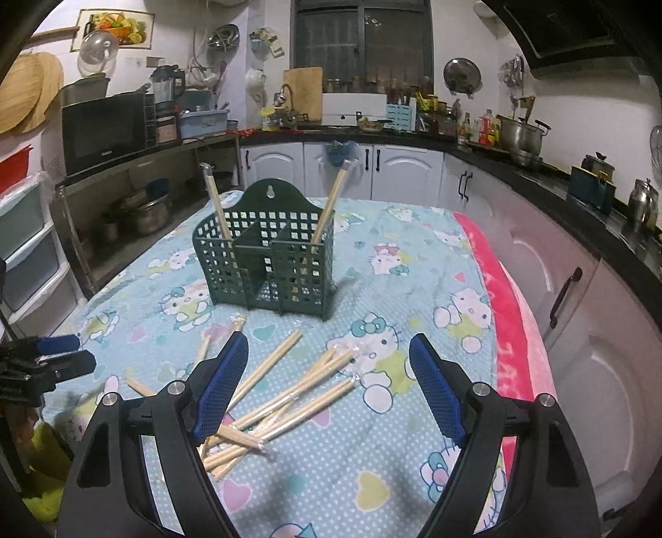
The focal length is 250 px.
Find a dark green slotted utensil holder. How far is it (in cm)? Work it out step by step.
Pixel: (281, 213)
Opposite edges: (256, 308), (274, 179)
Size in pixels = √((274 − 256)² + (308 − 179)²) = 130 px
Physical size ≈ 17.6 cm
Distance = focal length × physical size / size in pixels = 250 × 17.6 / 130 = 33.8 cm
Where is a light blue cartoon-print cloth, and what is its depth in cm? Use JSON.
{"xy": [366, 467], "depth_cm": 16.5}
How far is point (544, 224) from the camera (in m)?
0.381
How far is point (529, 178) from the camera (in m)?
0.448
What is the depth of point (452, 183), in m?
1.101
